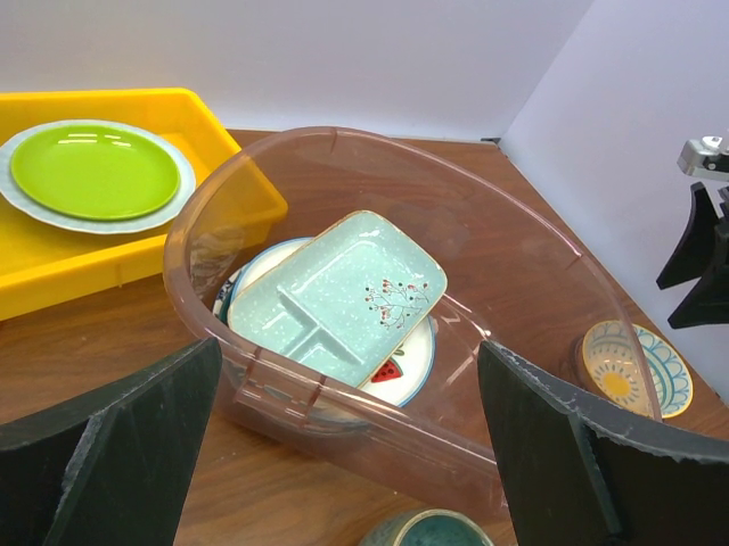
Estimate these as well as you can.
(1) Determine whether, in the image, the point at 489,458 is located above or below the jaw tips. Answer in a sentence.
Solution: The point at 489,458 appears below the jaw tips in the image.
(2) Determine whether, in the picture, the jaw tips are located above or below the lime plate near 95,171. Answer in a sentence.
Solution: In the picture, the jaw tips are below the lime plate near 95,171.
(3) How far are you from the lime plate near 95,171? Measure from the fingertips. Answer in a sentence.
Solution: The gap between the jaw tips and the lime plate near 95,171 is about 445 millimeters.
